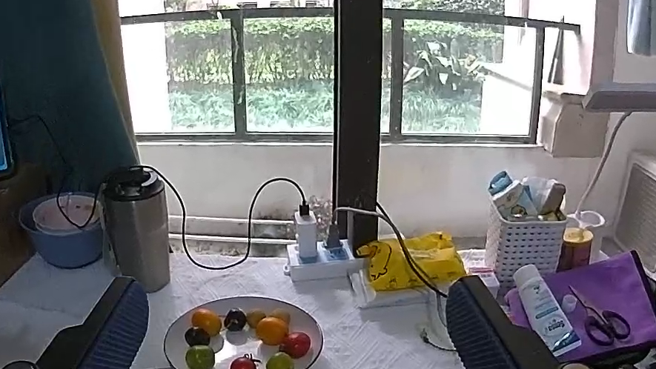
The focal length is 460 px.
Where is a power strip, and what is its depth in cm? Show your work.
Position in the image: (338, 261)
Edge pixels: (287, 263), (360, 257)
Apparent size = √((360 − 287)² + (263 − 257)²) = 73 px
Actual size ≈ 10.7 cm
Depth = focal length × actual size ÷ apparent size = 460 × 10.7 ÷ 73 = 67.4 cm
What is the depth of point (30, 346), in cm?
46.9
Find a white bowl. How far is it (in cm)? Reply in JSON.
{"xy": [227, 345], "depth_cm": 50.1}
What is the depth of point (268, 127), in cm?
225.1
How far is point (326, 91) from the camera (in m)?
2.18
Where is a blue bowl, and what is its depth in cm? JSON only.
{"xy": [74, 248], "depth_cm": 62.5}
